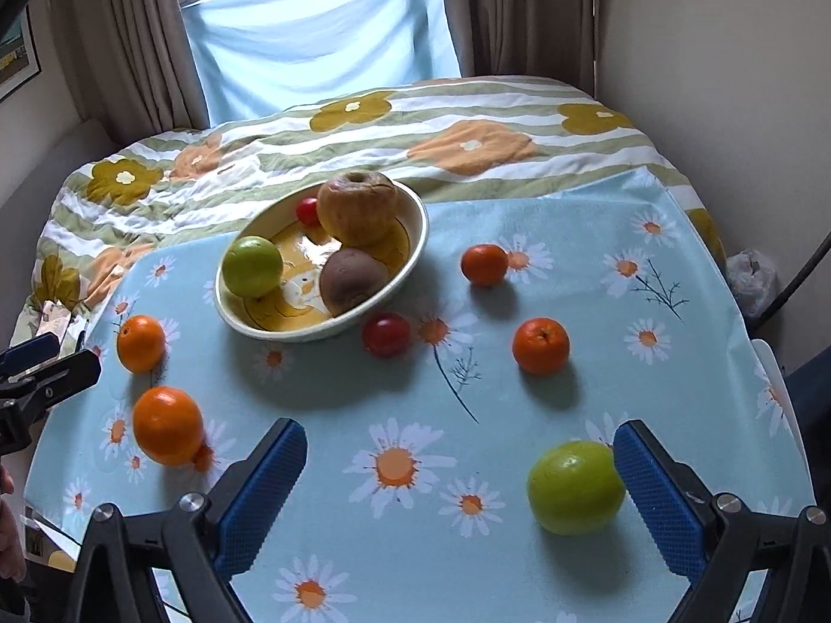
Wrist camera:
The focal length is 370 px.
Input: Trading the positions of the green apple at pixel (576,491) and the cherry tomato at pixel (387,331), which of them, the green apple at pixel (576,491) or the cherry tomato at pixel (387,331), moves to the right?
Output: the cherry tomato
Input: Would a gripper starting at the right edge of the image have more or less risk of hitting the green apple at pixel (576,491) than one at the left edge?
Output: more
